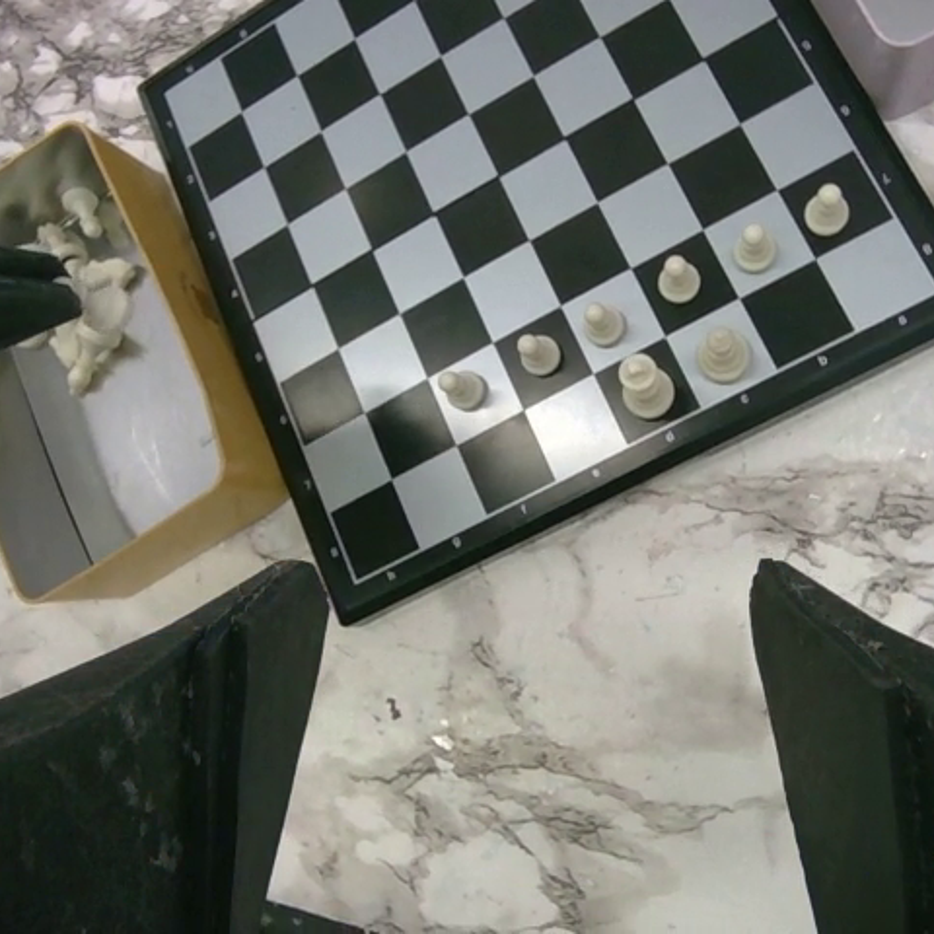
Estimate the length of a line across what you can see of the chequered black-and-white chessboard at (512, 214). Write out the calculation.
True size ≈ 27.7 cm
Edges: (238, 348), (838, 56)
Size in pixels = √((838 − 238)² + (348 − 56)²) = 667 px
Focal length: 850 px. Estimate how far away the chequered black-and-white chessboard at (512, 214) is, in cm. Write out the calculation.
Depth = focal length × true size / size in pixels = 850 × 27.7 / 667 = 35.3 cm
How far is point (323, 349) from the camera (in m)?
0.365
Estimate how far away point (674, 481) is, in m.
0.339
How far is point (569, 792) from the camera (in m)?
0.337
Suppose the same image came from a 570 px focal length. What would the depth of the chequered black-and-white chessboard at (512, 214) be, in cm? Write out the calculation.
Depth = focal length × true size / size in pixels = 570 × 27.7 / 667 = 23.7 cm
